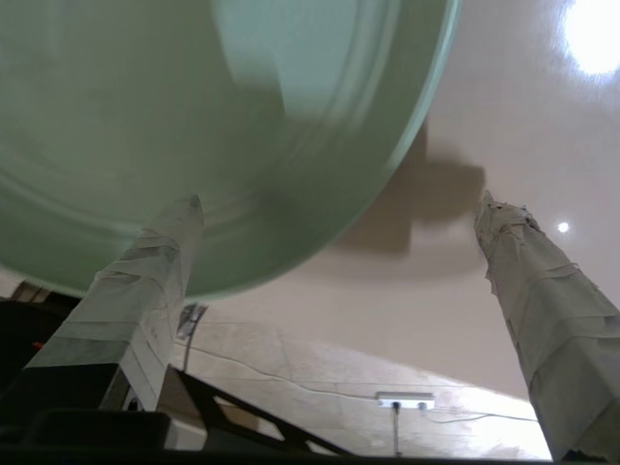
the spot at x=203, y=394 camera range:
0.410 m
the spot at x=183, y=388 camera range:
0.406 m
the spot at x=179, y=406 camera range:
0.393 m
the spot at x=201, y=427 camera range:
0.390 m
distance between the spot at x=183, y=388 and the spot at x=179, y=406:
0.018 m
